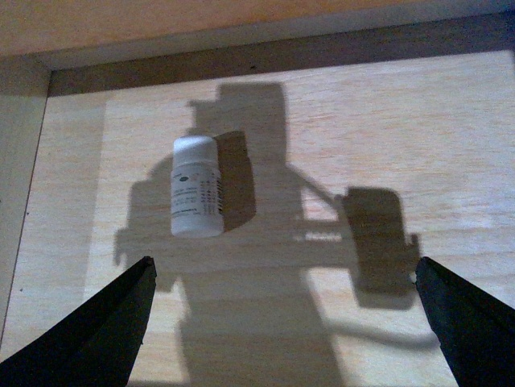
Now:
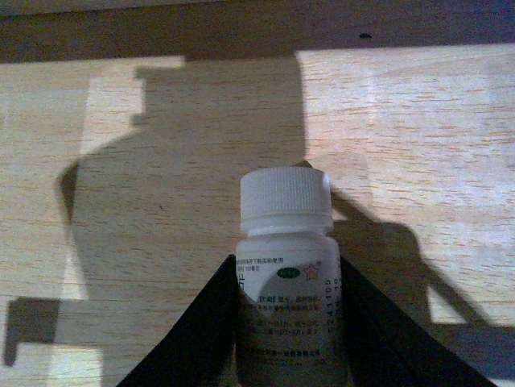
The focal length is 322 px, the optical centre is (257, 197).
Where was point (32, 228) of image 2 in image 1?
[78, 182]
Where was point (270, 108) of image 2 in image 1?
[202, 110]
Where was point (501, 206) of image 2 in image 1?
[317, 152]
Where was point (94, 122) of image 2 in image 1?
[109, 124]
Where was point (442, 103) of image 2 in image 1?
[292, 101]
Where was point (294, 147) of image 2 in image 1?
[213, 130]
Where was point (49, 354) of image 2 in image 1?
[90, 241]
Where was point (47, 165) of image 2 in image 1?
[85, 149]
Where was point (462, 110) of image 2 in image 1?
[302, 103]
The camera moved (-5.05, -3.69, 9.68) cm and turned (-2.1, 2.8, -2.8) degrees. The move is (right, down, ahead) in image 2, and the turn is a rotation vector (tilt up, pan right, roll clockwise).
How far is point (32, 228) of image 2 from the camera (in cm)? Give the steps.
Same point in image 1: (78, 182)
Lens distortion: small
Without the rotation = (78, 182) rotated by (2.1, -2.8, 2.8) degrees = (58, 160)
Disparity in y = 160 − 228 = -68 px
Pixels from centre = 160 − 197 = -37 px
Depth = (focal length × move down − pixels from centre × move ahead) / disparity = (322 × (-3.69) − (-37) × 9.68) / (-68) = (-1188.18 − (-358.16)) / (-68) = -830.02 / (-68) = 12.2 cm
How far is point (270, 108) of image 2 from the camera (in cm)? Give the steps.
Same point in image 1: (202, 110)
Lens distortion: small
Without the rotation = (202, 110) rotated by (2.1, -2.8, 2.8) degrees = (190, 93)
Disparity in x = 190 − 270 = -80 px
Pixels from centre = 190 − 257 = -67 px
Depth = (focal length × move right − pixels from centre × move ahead) / disparity = (322 × (-5.05) − (-67) × 9.68) / (-80) = (-1626.1 − (-648.56)) / (-80) = -977.54 / (-80) = 12.2 cm
